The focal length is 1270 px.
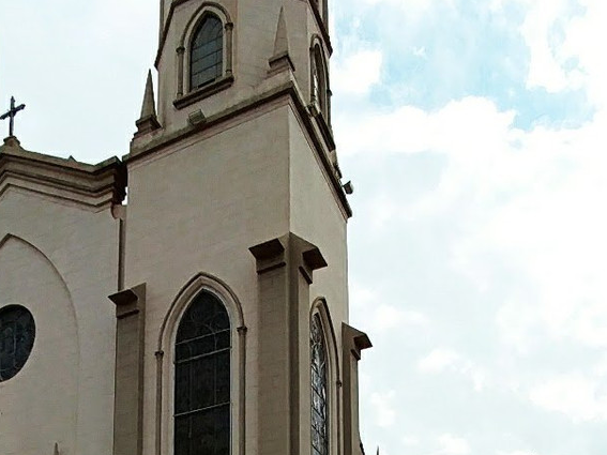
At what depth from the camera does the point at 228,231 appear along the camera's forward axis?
2217 centimetres

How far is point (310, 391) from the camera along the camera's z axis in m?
21.6

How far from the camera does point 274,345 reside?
68.3ft

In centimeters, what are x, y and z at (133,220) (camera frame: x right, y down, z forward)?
(-318, -14, 2363)

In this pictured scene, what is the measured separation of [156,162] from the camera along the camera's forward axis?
2387cm

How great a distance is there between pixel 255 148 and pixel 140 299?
340cm

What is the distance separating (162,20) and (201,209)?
5.58 m

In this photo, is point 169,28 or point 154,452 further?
point 169,28

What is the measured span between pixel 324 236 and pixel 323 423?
3.55 metres

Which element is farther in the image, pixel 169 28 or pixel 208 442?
pixel 169 28

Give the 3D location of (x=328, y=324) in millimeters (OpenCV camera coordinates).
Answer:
(448, 1790, 23478)

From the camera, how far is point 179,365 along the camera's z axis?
2197 cm

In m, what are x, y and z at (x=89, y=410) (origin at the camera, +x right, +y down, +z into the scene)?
(-3.93, 3.37, 23.16)

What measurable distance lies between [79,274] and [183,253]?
9.87 ft

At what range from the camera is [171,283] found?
73.8 feet

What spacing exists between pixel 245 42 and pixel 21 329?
7315 millimetres

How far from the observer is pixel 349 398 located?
77.8 ft

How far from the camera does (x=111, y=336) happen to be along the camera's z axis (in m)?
23.4

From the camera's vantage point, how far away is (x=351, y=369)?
24.0 meters

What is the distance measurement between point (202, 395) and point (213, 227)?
2.99 metres

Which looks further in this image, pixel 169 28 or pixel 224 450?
pixel 169 28
